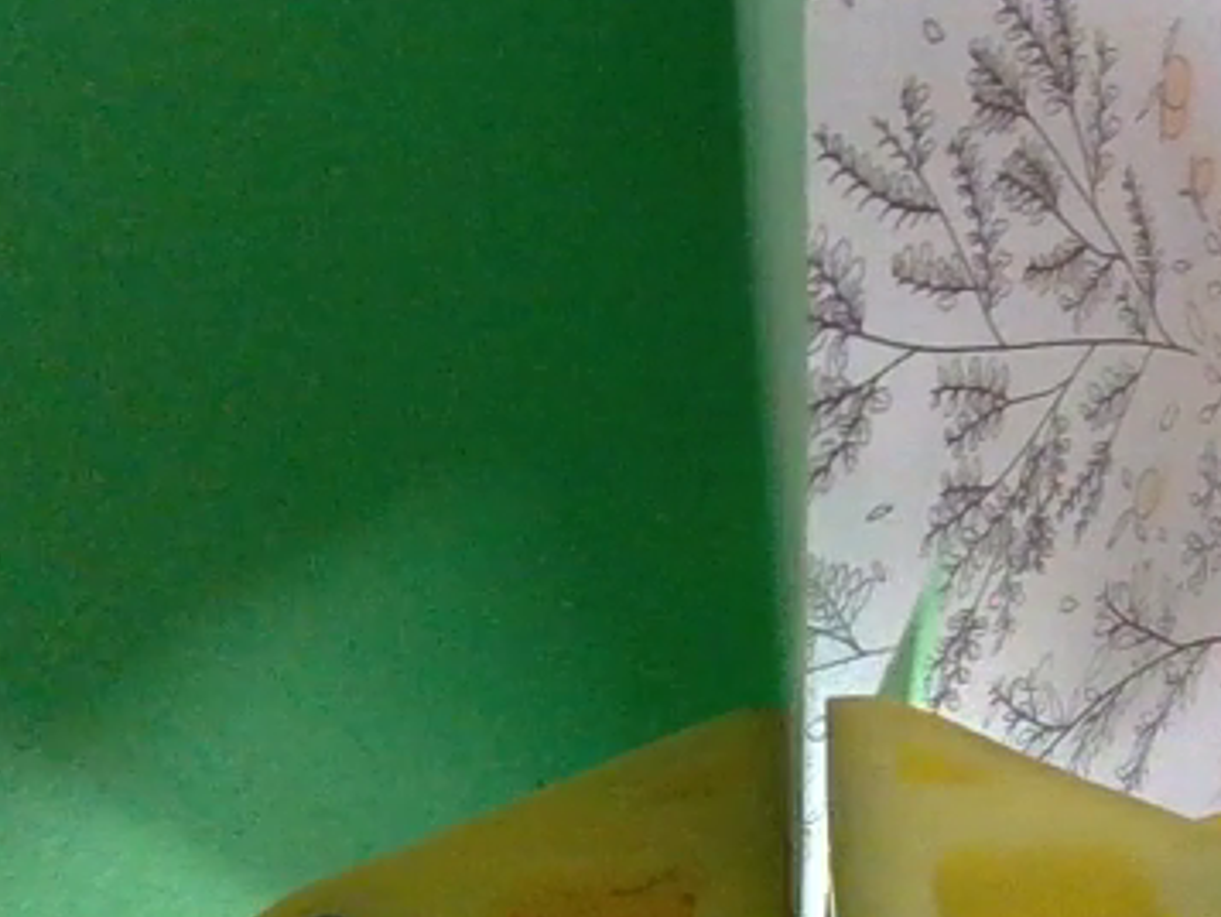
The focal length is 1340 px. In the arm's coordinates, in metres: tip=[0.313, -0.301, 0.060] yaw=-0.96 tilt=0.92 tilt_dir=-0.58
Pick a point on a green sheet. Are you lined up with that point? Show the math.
Green sheet: pixel (227, 449)
Spot straight below the gripper: (480, 629)
Gap right in the image ~ -0.021 m
Gap up in the image ~ 0.022 m
Image right, in the arm's axes = (cos(yaw), sin(yaw)) = (cos(-0.96), sin(-0.96)) = (0.574, -0.819)
Image up, in the arm's axes = (-sin(yaw), cos(yaw)) = (0.819, 0.574)
Move = gap right * image right + gap up * image up = -0.021 * (0.574, -0.819) + 0.022 * (0.819, 0.574) = (0.006, 0.030) m
New position = tip + move = (0.313, -0.301) + (0.006, 0.030) = (0.319, -0.271) m
Length of the move = sqrt(0.006**2 + 0.030**2) = 0.031 m
Lined up (within 0.02 m)? 0.031 >= 0.02, so no
